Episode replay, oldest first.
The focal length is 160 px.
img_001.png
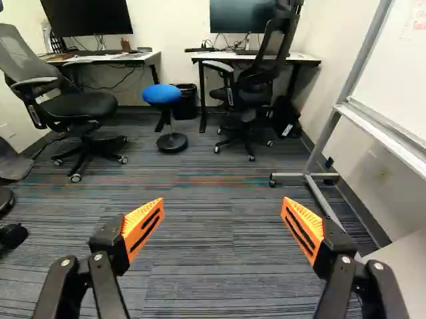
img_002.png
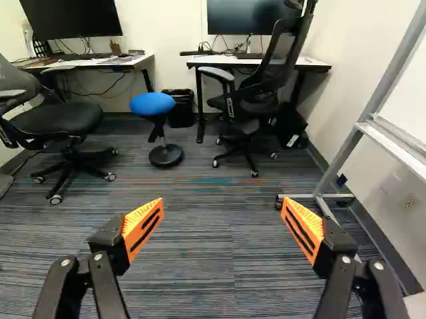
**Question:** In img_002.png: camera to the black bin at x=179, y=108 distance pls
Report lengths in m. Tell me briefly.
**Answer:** Looks like 1.94 m.

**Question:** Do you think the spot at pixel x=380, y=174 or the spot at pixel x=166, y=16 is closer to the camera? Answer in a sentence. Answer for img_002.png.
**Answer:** The spot at pixel x=380, y=174 is nearer.

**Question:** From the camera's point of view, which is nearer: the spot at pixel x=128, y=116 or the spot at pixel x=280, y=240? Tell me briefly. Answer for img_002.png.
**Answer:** The spot at pixel x=280, y=240, I think.

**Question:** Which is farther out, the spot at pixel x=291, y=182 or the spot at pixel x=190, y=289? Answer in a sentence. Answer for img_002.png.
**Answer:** It's the spot at pixel x=291, y=182.

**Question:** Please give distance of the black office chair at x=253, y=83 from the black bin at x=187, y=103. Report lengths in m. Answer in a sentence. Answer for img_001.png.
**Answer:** I'd say 1.17 m.

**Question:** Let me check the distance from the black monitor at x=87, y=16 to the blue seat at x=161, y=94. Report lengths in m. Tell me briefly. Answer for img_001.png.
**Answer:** Somewhere around 1.25 m.

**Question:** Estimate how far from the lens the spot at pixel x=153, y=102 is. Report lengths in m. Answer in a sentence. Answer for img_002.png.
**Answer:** The depth is 1.12 m.

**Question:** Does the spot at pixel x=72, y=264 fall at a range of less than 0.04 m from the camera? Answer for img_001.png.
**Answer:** No

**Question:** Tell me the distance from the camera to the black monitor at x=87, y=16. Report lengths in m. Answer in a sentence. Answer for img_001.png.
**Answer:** That's 1.51 m.

